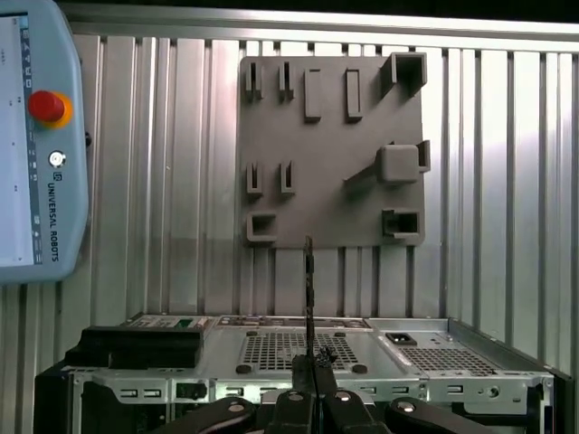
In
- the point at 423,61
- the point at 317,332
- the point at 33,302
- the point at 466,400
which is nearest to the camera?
the point at 466,400

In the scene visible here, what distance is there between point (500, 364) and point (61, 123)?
18.32 inches

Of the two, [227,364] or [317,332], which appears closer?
[227,364]

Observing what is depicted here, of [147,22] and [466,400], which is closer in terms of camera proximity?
[466,400]

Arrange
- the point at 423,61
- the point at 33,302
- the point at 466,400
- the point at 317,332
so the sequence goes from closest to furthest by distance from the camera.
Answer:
the point at 466,400, the point at 317,332, the point at 423,61, the point at 33,302

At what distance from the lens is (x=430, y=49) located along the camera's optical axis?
0.42m

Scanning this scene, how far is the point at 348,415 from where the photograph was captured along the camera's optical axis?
0.10 meters

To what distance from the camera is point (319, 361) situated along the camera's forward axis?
0.16 m

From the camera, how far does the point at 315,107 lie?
39.4 cm

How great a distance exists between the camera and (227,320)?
37.2 centimetres

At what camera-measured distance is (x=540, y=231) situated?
41.5cm

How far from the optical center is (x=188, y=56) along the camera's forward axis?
407 mm

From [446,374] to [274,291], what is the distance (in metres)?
0.20

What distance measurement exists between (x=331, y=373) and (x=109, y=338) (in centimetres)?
19.2

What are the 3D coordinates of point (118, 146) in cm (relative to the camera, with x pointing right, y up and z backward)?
(-19.2, 8.5, -40.1)

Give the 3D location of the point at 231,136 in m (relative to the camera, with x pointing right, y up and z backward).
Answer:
(-0.065, 0.097, -0.405)

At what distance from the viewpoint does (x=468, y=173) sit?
41.4 centimetres

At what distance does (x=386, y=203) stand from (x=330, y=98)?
0.443 ft

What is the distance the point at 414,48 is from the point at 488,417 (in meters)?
0.38

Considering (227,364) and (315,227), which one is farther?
(315,227)

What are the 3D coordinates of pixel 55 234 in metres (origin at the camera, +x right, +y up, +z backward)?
(-0.234, -0.013, -0.357)

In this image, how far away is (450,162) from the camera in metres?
0.41

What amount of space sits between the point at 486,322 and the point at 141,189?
0.42m
